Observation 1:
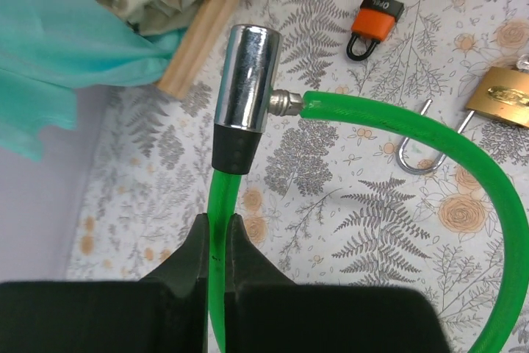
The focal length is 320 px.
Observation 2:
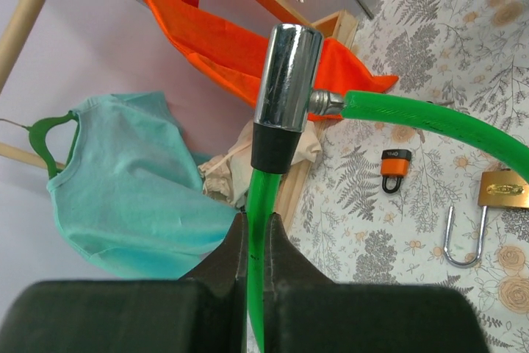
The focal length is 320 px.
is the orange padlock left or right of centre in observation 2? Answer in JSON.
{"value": "right"}
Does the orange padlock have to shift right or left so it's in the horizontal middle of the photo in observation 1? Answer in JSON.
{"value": "left"}
